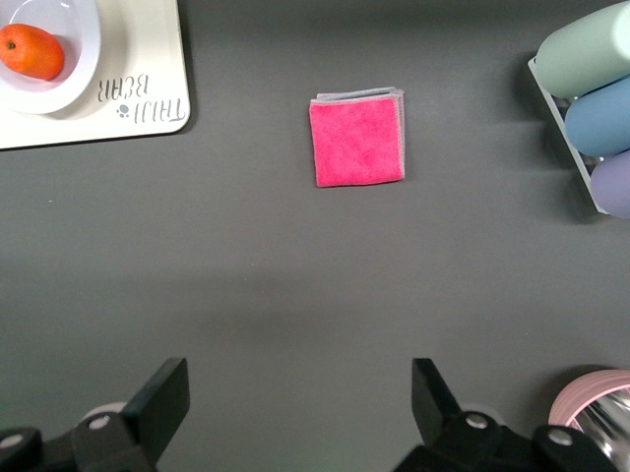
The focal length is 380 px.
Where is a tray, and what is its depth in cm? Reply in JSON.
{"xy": [117, 98], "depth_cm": 55.8}
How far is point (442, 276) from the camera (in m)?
0.542
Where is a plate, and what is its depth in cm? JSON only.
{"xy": [68, 68], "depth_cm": 55.8}
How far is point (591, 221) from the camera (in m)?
0.502
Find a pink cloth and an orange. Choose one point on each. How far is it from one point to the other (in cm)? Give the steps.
Pink cloth: at (356, 142), depth ≈ 51.1 cm
Orange: at (31, 51), depth ≈ 50.8 cm
Gap in the image plane ≈ 45.3 cm
Depth gap = 51.1 - 50.8 = 0.3 cm
Total distance = √(gap in the image plane² + depth gap²) = √(45.3² + 0.3²) = 45.3 cm
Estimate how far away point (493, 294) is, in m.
0.537
